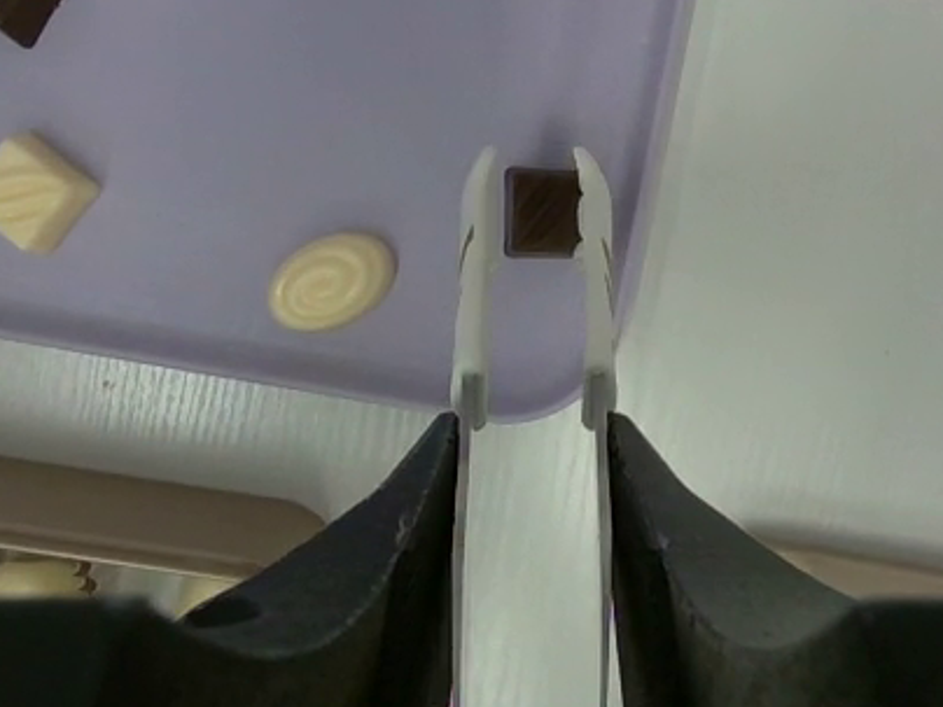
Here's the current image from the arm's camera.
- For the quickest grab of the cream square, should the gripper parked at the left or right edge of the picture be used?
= left
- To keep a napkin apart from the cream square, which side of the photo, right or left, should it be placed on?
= right
